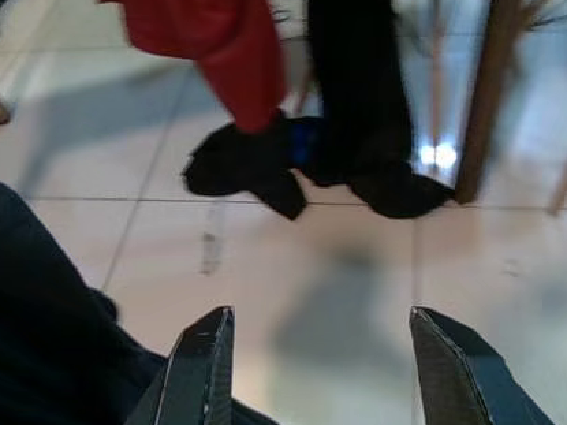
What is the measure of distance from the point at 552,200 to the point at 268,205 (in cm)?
49.9

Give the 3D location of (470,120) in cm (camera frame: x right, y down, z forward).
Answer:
(29.2, -14.2, 88.6)

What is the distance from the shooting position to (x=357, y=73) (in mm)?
910

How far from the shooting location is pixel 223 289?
3.108 ft

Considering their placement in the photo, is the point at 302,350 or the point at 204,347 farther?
the point at 302,350

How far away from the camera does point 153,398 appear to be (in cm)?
8.1

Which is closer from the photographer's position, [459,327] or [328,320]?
[459,327]

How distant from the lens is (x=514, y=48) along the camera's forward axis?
0.80m

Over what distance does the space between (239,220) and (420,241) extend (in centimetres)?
32.8

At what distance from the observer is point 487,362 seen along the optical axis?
85 millimetres

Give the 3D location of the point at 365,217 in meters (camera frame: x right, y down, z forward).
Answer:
(0.145, 0.011, 0.997)

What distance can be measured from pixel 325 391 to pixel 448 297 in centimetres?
24.6

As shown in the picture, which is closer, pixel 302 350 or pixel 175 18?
pixel 175 18

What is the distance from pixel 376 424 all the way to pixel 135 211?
2.007 feet

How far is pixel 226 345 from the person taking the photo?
0.09 m

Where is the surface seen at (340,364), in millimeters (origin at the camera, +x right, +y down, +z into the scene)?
(86, 231, 835)

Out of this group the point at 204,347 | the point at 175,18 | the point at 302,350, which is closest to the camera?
the point at 204,347

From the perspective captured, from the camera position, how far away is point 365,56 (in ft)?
2.92

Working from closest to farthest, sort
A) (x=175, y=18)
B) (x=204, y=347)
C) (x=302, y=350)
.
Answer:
(x=204, y=347), (x=175, y=18), (x=302, y=350)

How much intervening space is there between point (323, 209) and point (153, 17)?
538 mm

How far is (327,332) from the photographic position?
34.23 inches

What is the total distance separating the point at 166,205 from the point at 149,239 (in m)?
0.08

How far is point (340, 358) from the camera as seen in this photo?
83.9cm
